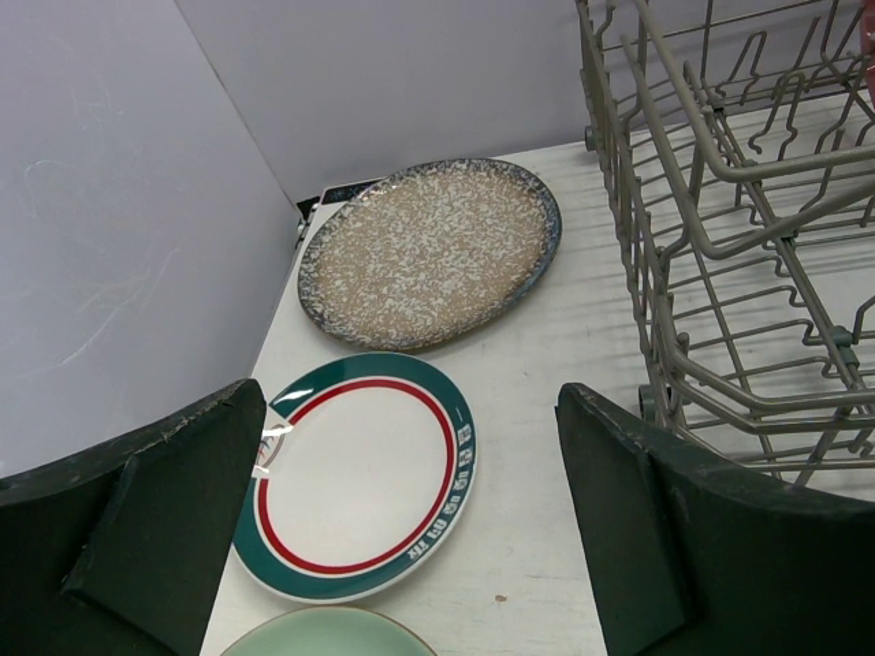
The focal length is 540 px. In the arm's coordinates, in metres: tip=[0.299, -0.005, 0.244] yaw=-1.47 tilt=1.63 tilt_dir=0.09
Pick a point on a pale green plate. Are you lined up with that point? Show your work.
Pale green plate: at (332, 629)
Where the gripper would land if lowered straight down: (520, 623)
Gap right in the picture: about -0.113 m
Gap up in the picture: about -0.001 m
Picture right, in the arm's axes = (cos(yaw), sin(yaw)) = (cos(-1.47), sin(-1.47)) = (0.101, -0.995)
Picture up, in the arm's axes = (-sin(yaw), cos(yaw)) = (0.995, 0.101)
Move = gap right * picture right + gap up * picture up = -0.113 * (0.101, -0.995) + (-0.001) * (0.995, 0.101) = (-0.012, 0.112) m
New position = tip + move = (0.299, -0.005) + (-0.012, 0.112) = (0.287, 0.107) m
Length of the move = sqrt((-0.012)^2 + 0.112^2) = 0.113 m
Lined up (within 0.02 m)? 0.113 >= 0.02, so no
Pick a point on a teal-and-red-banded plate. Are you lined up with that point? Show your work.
Teal-and-red-banded plate: at (360, 485)
Where the gripper would land if lowered straight down: (520, 623)
Gap right in the picture: about -0.109 m
Gap up in the picture: about 0.099 m
Picture right, in the arm's axes = (cos(yaw), sin(yaw)) = (cos(-1.47), sin(-1.47)) = (0.101, -0.995)
Picture up, in the arm's axes = (-sin(yaw), cos(yaw)) = (0.995, 0.101)
Move = gap right * picture right + gap up * picture up = -0.109 * (0.101, -0.995) + 0.099 * (0.995, 0.101) = (0.087, 0.118) m
New position = tip + move = (0.299, -0.005) + (0.087, 0.118) = (0.386, 0.113) m
Length of the move = sqrt(0.087^2 + 0.118^2) = 0.147 m
Lined up (within 0.02 m)? 0.147 >= 0.02, so no
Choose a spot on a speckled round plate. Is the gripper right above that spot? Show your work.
Speckled round plate: at (442, 245)
Where the gripper would land if lowered straight down: (520, 623)
Gap right in the picture: about -0.041 m
Gap up in the picture: about 0.353 m
Picture right, in the arm's axes = (cos(yaw), sin(yaw)) = (cos(-1.47), sin(-1.47)) = (0.101, -0.995)
Picture up, in the arm's axes = (-sin(yaw), cos(yaw)) = (0.995, 0.101)
Move = gap right * picture right + gap up * picture up = -0.041 * (0.101, -0.995) + 0.353 * (0.995, 0.101) = (0.347, 0.076) m
New position = tip + move = (0.299, -0.005) + (0.347, 0.076) = (0.646, 0.071) m
Length of the move = sqrt(0.347^2 + 0.076^2) = 0.355 m
Lined up (within 0.02 m)? 0.355 >= 0.02, so no
